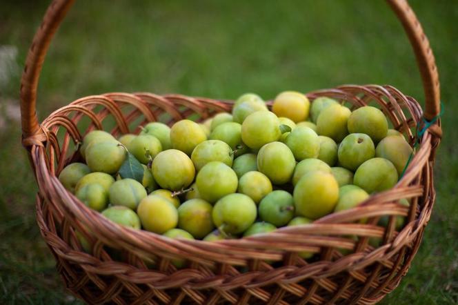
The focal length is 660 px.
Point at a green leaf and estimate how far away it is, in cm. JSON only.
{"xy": [132, 168], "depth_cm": 58.1}
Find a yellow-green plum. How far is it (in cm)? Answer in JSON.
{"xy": [316, 194], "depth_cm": 51.3}
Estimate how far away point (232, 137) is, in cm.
61.8
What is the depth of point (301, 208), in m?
0.523
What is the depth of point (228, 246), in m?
0.481
